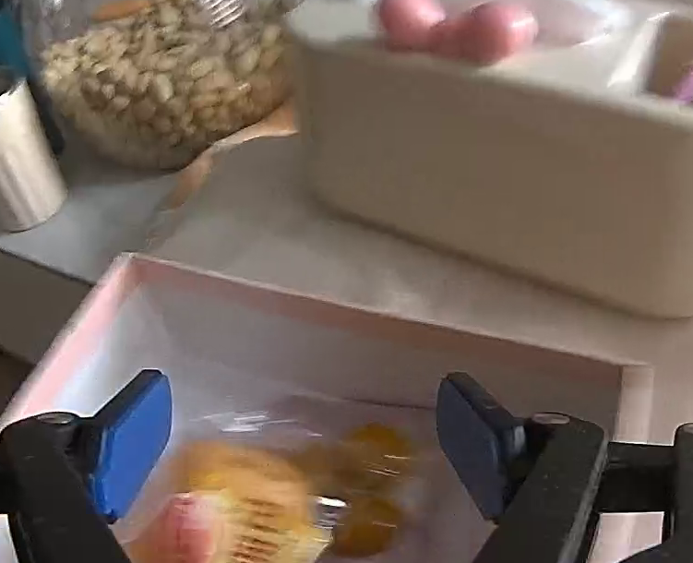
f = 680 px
(1) Determine the distance from pixel (519, 33) to the beige two-compartment container at pixel (533, 153). Give it in m. Digits only.
Solution: 0.047
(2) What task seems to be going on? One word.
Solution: Packing
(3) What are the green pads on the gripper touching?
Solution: The pads are blue, and touching nothing.
(4) Estimate the distance from the camera to the beige two-compartment container at pixel (533, 153). Give it in m. Digits only.
Solution: 0.259
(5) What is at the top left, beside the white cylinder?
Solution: A clear container of nuts or beans
